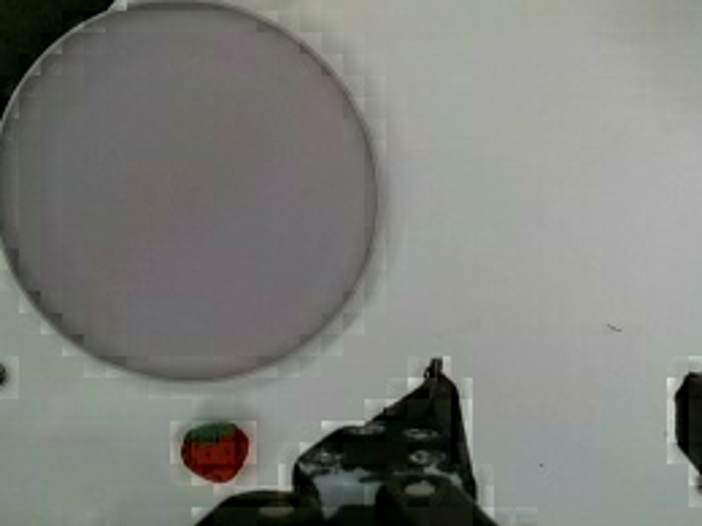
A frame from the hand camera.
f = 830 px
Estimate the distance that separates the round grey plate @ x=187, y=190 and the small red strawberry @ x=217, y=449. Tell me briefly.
About 0.157 m apart.
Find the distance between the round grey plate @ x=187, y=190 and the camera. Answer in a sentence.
It's about 0.499 m away.
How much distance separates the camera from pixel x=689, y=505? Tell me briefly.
Close to 0.518 m.
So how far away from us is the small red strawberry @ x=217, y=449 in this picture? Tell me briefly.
About 0.511 m.
